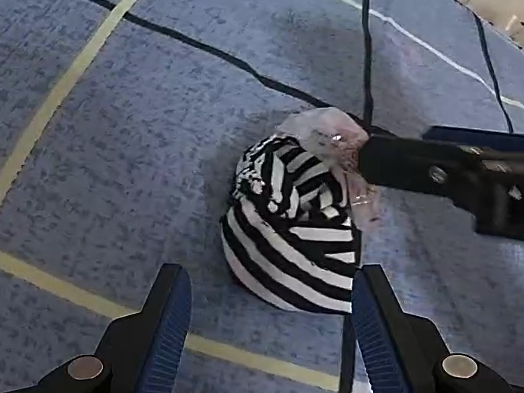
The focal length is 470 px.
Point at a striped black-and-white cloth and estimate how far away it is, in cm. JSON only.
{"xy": [289, 230], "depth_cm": 18.4}
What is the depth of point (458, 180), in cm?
14.1
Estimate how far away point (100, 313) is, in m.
0.16
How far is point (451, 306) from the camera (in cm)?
23.6
